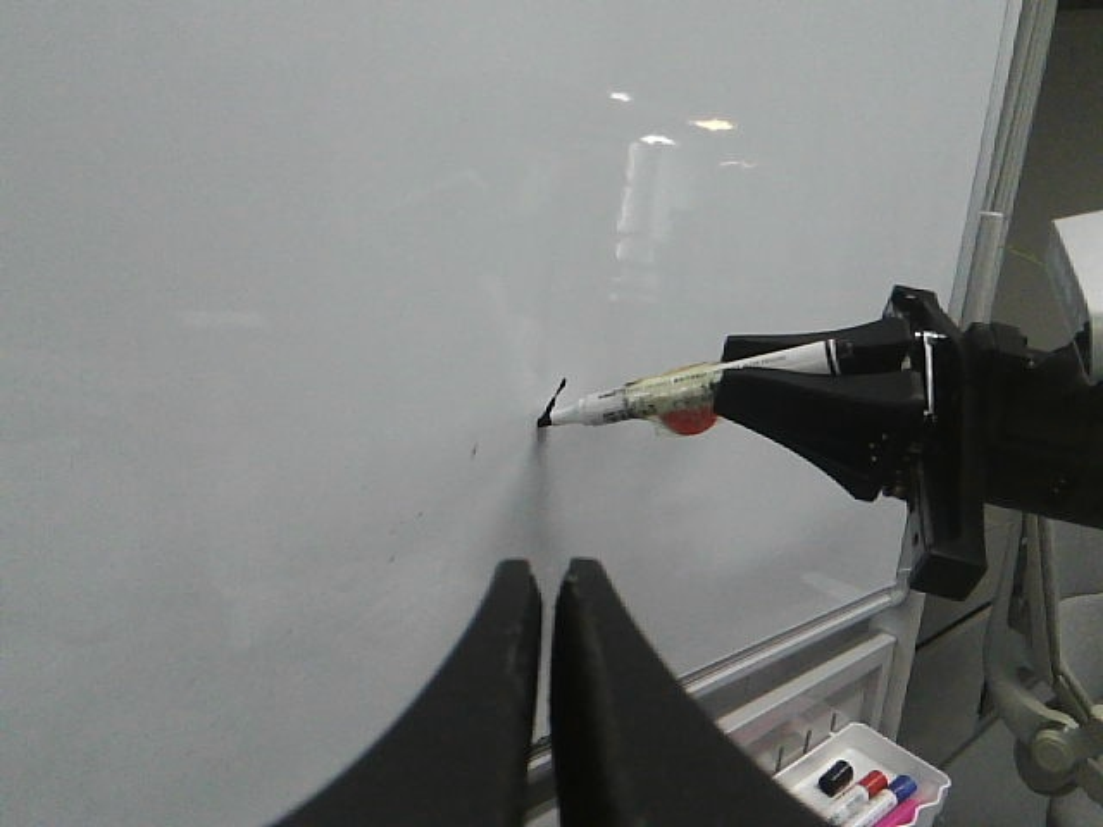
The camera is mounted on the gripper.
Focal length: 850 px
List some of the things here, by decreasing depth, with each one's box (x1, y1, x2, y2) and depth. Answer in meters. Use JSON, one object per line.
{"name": "white plastic tray", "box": [776, 724, 951, 827], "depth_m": 0.721}
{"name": "white whiteboard", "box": [0, 0, 1008, 827], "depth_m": 0.288}

